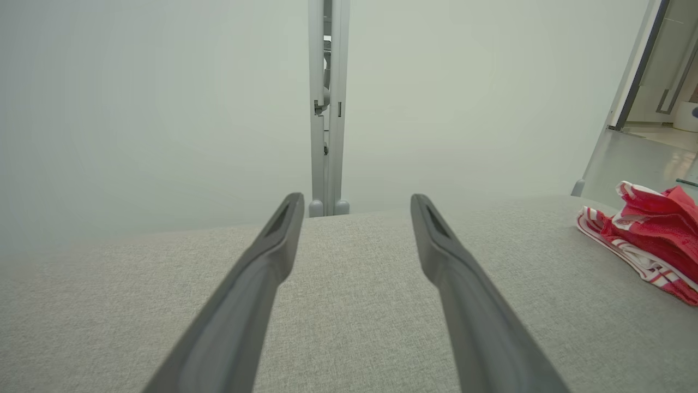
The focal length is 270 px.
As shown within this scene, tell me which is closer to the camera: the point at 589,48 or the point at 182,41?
the point at 182,41

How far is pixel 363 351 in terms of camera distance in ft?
0.701

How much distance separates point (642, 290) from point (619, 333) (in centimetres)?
10.4

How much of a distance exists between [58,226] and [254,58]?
595 millimetres

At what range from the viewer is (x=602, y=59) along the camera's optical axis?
77.4 centimetres

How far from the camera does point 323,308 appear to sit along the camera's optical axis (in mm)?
249

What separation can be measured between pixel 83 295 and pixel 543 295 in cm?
47.1

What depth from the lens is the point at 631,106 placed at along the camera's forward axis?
10.490 feet

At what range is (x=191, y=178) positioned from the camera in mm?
620

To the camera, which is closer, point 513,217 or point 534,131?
point 513,217

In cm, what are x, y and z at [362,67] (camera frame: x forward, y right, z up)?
(61.0, 3.3, 27.5)

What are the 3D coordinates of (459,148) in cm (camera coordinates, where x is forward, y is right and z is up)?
(76.7, 32.2, 11.2)

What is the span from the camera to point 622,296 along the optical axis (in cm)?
27.9

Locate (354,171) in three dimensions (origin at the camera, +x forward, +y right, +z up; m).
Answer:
(0.711, 0.015, 0.044)

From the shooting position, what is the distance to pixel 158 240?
0.345 meters

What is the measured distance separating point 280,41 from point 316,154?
0.854 ft

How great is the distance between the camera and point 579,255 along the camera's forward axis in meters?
0.346

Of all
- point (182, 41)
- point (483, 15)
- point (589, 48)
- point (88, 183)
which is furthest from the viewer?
point (589, 48)

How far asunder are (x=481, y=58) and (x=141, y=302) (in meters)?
0.817

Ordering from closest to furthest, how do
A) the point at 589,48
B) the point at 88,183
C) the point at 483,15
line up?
the point at 88,183 → the point at 483,15 → the point at 589,48

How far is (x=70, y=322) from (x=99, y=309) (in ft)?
0.073

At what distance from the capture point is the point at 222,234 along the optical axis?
0.359 metres

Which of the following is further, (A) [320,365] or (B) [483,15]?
(B) [483,15]
